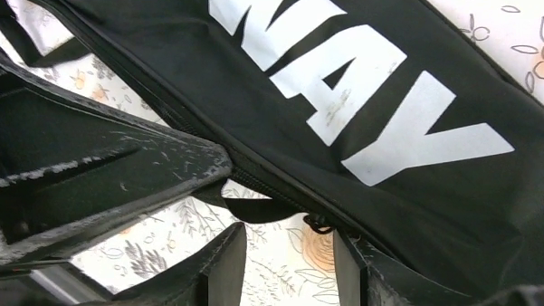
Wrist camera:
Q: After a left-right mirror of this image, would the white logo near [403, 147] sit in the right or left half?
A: Left.
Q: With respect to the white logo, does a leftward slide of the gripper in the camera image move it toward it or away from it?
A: Away from it.
